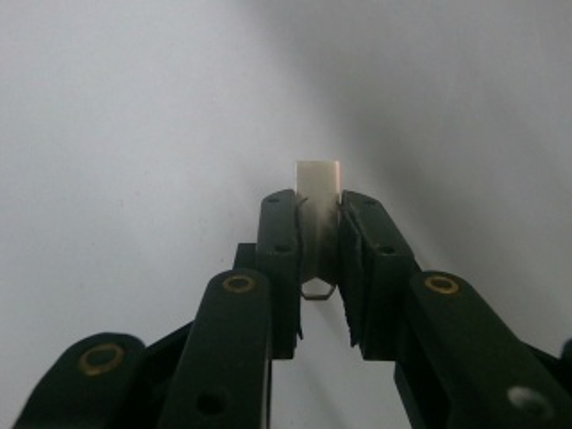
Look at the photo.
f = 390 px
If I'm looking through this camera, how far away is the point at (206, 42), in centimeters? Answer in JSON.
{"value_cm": 14.2}
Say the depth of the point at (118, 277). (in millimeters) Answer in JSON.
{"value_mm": 129}
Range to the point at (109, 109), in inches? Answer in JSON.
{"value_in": 5.5}
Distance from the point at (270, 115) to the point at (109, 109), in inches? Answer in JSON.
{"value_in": 2.3}
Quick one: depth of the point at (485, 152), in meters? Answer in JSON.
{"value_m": 0.134}
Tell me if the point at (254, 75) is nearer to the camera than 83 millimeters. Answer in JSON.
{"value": false}
